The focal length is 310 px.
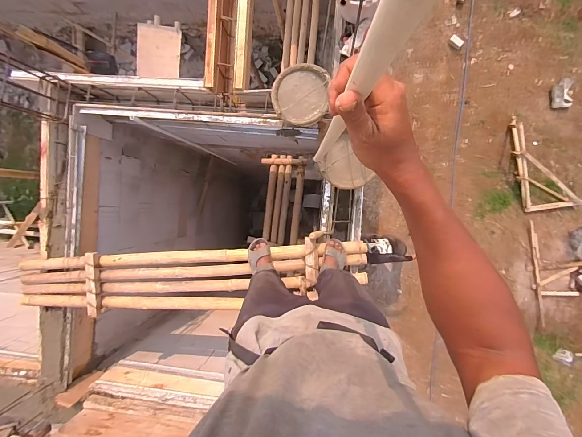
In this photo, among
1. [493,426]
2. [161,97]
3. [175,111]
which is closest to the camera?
[493,426]

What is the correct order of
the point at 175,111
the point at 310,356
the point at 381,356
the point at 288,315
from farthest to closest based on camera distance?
1. the point at 175,111
2. the point at 288,315
3. the point at 381,356
4. the point at 310,356

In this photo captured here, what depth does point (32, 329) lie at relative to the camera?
214.2 centimetres

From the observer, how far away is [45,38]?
196.5 cm

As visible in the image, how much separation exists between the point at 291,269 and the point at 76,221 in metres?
1.147

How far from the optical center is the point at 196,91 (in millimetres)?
1532

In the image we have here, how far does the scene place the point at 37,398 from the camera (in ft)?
5.119

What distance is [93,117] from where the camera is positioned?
1.651 meters

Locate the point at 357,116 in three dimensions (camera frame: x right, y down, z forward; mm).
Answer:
(58, -89, 268)

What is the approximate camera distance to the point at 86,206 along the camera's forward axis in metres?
1.653

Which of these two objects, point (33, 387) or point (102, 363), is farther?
point (102, 363)

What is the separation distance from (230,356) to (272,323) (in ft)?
0.309

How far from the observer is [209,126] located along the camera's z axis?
1673 millimetres

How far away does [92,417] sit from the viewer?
1460 mm

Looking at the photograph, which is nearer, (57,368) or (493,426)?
(493,426)

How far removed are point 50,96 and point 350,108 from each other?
5.861ft

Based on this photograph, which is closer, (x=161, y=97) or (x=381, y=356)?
(x=381, y=356)

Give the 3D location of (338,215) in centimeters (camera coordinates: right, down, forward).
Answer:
(23.7, -1.4, 154.5)

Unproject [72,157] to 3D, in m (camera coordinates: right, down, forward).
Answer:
(-1.108, -0.311, 1.568)

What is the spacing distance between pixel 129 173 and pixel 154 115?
681 mm

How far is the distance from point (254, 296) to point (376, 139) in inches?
23.57

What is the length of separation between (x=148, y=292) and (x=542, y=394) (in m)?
1.527

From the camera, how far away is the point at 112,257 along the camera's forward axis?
1476mm
